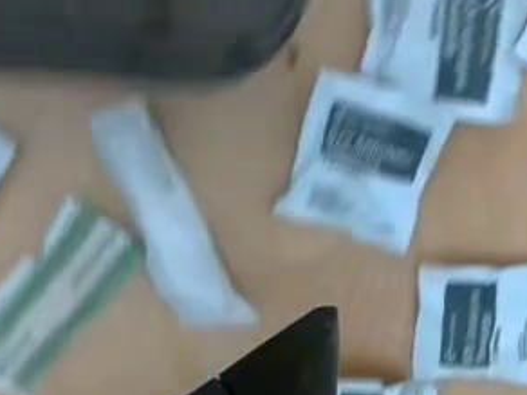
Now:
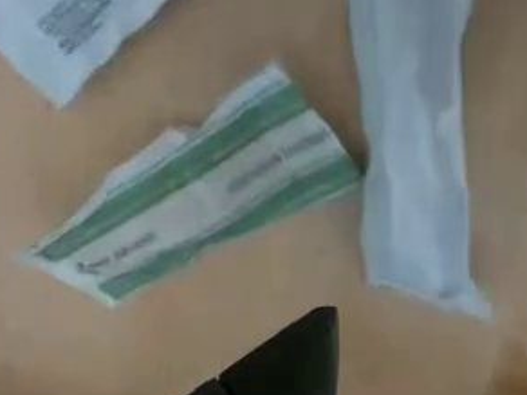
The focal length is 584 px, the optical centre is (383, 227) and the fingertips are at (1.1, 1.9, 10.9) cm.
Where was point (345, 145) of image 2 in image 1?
[129, 234]
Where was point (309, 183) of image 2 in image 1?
[118, 266]
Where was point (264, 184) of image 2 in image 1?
[93, 275]
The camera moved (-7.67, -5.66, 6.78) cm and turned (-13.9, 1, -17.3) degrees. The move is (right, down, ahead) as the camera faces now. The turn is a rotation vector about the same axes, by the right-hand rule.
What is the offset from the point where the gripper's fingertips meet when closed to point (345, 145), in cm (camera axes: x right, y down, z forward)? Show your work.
Match in image 1: (129, 234)
Lens distortion: small
With the camera's turn undone = (129, 234) rotated by (13.9, -1, 17.3) degrees = (137, 9)
Shift in x = 137 - 345 = -208 px
Pixels from centre = 137 - 383 = -246 px
Depth = (focal length * move right - pixels from centre * move ahead) / shift = (584 * (-7.67) - (-246) * 6.78) / (-208) = (-4479.28 - (-1667.88)) / (-208) = -2811.4 / (-208) = 13.5 cm
Right of the camera = (x - centre x) * depth / focal length = (345 - 383) * 13.5 / 584 = -0.9 cm
Down from the camera = (y - centre y) * depth / focal length = (145 - 227) * 13.5 / 584 = -1.9 cm
Offset = (right, down, depth) - fingertips = (-0.9, -1.9, 13.5) - (1.1, 1.9, 10.9) = (-2.0, -3.8, 2.6) cm
If I closed now, would that point be between the fingertips? no
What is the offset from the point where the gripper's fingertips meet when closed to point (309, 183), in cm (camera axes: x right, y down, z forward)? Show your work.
Match in image 1: (118, 266)
Lens distortion: small
With the camera's turn undone = (118, 266) rotated by (13.9, -1, 17.3) degrees = (120, 39)
Shift in x = 120 - 309 = -189 px
Pixels from centre = 120 - 383 = -263 px
Depth = (focal length * move right - pixels from centre * move ahead) / shift = (584 * (-7.67) - (-263) * 6.78) / (-189) = (-4479.28 - (-1783.14)) / (-189) = -2696.14 / (-189) = 14.3 cm
Right of the camera = (x - centre x) * depth / focal length = (309 - 383) * 14.3 / 584 = -1.8 cm
Down from the camera = (y - centre y) * depth / focal length = (183 - 227) * 14.3 / 584 = -1.1 cm
Offset = (right, down, depth) - fingertips = (-1.8, -1.1, 14.3) - (1.1, 1.9, 10.9) = (-2.9, -3.0, 3.4) cm
If I closed now, would that point be between the fingertips? no
